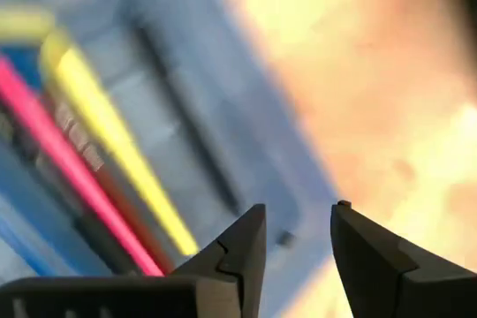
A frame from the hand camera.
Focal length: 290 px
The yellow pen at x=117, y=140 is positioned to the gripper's left.
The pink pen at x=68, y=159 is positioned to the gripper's left.
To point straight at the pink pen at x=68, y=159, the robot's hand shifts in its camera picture up.
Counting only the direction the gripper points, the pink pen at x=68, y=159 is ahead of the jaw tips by 3 centimetres.
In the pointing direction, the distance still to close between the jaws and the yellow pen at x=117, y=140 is 4 centimetres.
